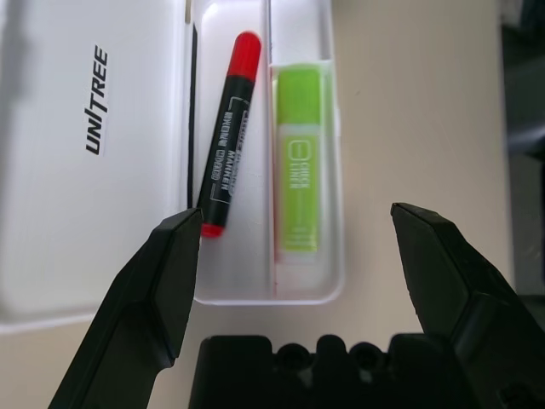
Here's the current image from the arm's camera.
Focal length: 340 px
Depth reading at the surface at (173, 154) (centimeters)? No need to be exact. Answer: Somewhere near 19 cm.
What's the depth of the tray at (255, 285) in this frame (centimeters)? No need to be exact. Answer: Maybe 18 cm.
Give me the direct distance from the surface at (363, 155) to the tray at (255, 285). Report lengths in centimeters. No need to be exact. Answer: Approximately 10 cm.
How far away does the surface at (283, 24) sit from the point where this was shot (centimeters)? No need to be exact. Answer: Depth: 21 cm.
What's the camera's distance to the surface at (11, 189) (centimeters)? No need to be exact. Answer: 12 cm from the camera.
